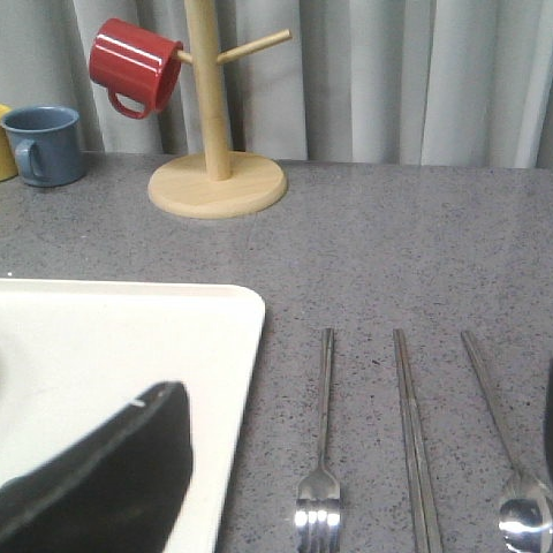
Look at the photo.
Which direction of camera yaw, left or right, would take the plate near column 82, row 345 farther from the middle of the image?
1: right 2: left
1
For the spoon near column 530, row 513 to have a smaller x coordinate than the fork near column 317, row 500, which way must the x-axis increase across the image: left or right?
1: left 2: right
1
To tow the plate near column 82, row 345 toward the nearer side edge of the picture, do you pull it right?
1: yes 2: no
2
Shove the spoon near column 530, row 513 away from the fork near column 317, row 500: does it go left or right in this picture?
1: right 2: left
1
